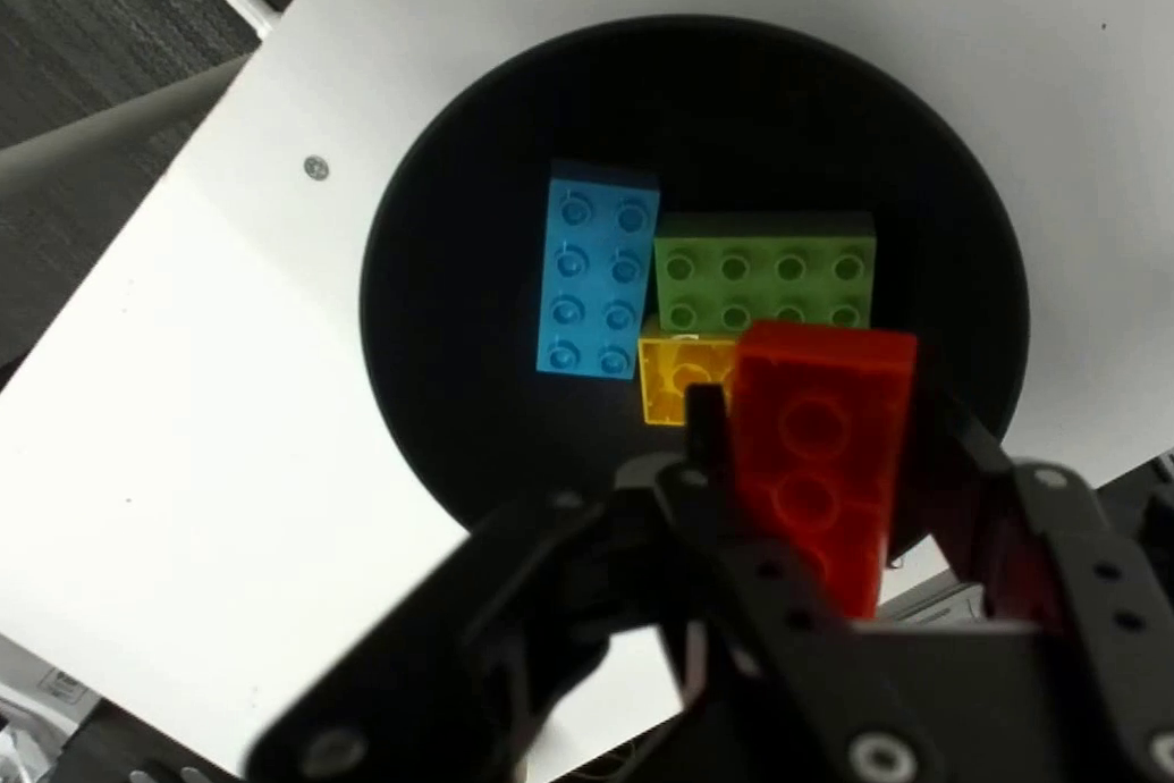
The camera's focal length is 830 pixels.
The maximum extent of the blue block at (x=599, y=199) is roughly 6 cm.
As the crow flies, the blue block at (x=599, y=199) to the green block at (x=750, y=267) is 5 cm.
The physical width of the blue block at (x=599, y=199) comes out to 3 cm.
